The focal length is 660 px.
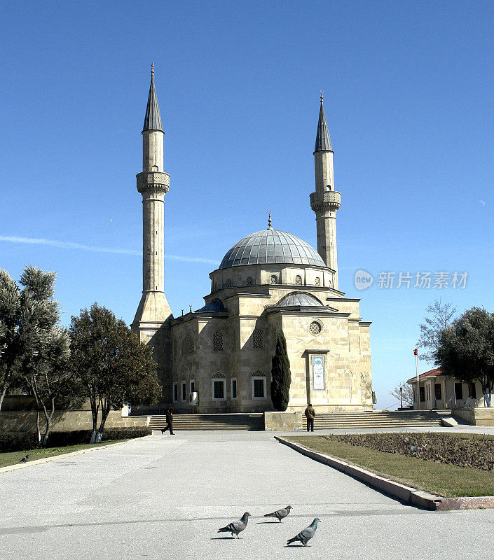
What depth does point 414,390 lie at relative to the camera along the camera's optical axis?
58406 mm

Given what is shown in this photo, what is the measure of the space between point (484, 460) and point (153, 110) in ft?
117

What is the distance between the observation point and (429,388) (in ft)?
186

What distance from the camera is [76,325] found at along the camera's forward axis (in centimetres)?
2759

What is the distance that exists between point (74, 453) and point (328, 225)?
32.0m

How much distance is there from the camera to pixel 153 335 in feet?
139

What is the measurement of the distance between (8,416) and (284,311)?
15.8m

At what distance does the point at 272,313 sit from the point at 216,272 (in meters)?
7.84

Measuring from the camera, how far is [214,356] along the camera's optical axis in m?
40.0

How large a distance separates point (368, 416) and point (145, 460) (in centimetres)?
1973

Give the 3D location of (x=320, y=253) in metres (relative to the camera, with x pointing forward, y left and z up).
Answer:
(46.91, -5.23, 1.92)

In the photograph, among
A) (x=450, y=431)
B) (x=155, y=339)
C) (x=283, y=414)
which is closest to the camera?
(x=450, y=431)

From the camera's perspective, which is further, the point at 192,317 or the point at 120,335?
the point at 192,317

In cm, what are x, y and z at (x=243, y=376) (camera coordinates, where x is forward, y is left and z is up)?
(3847, 20, -566)

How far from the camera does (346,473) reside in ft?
38.8

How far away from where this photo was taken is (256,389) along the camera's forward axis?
1522 inches

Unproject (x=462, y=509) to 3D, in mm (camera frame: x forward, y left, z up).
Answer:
(7625, -2494, -2660)

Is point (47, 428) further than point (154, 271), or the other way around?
point (154, 271)

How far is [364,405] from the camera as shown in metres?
41.0

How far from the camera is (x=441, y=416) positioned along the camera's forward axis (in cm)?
3272

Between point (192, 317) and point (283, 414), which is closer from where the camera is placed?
point (283, 414)

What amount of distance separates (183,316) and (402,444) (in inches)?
1017

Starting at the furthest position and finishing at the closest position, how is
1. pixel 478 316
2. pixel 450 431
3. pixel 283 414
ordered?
pixel 478 316, pixel 283 414, pixel 450 431
